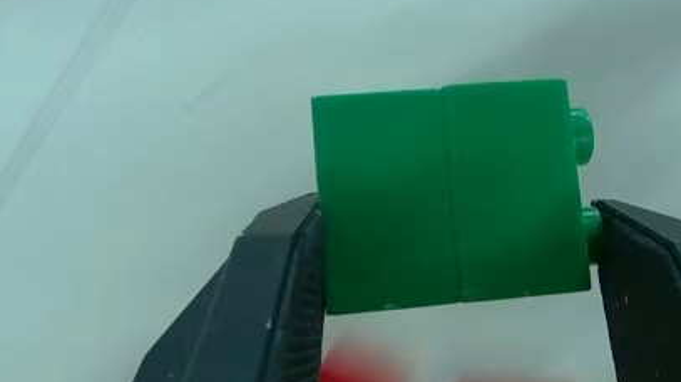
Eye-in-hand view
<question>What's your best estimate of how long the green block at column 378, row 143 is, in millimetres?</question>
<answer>Around 31 mm, longest side.</answer>
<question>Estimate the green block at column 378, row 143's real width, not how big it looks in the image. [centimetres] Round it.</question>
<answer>It measures about 2 cm.</answer>
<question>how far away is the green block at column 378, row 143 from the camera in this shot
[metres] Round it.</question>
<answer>About 0.10 m from the camera.</answer>
